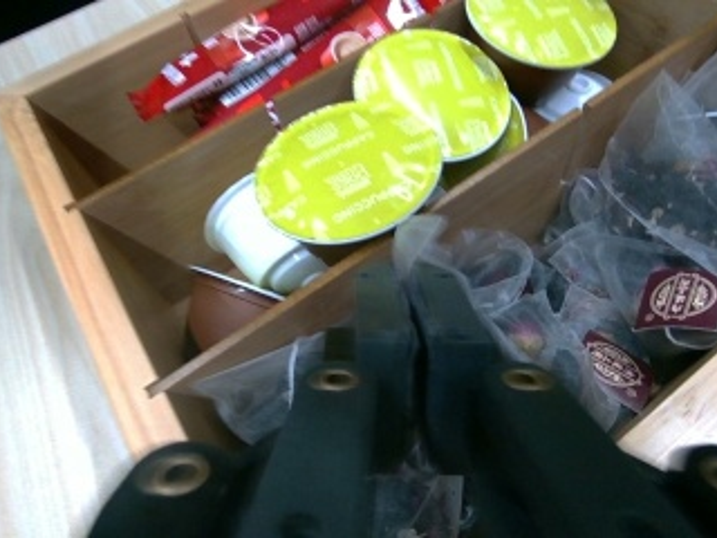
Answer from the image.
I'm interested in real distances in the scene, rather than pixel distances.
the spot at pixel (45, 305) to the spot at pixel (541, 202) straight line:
0.216 m.
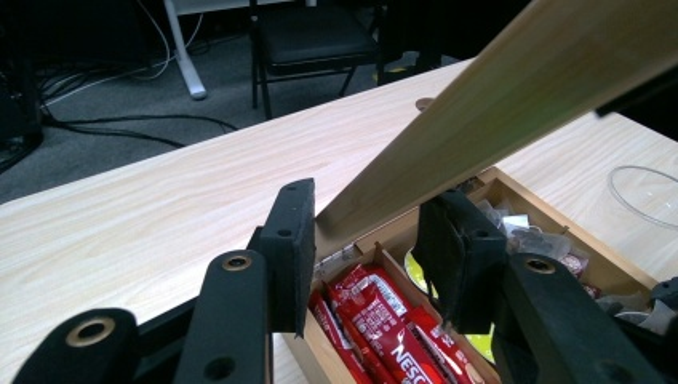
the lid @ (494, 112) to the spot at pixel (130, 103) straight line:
1.849 m.
